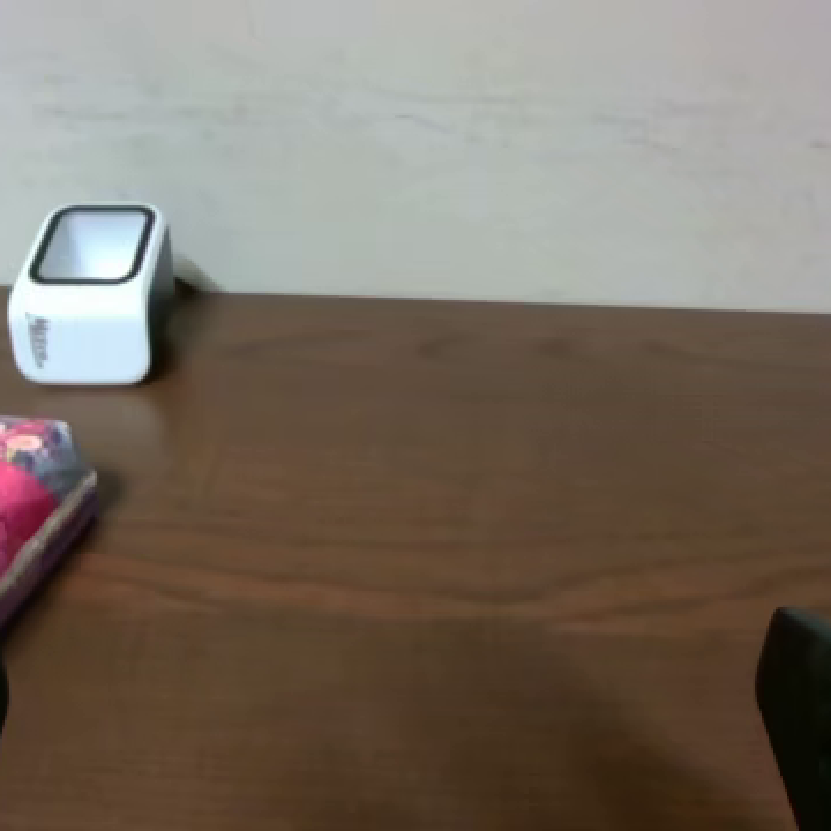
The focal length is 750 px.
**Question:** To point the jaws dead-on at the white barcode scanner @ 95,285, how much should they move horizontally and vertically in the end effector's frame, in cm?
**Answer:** 17.1 centimetres left, 4.8 centimetres down.

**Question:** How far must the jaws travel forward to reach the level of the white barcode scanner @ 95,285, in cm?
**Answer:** 37.7 centimetres.

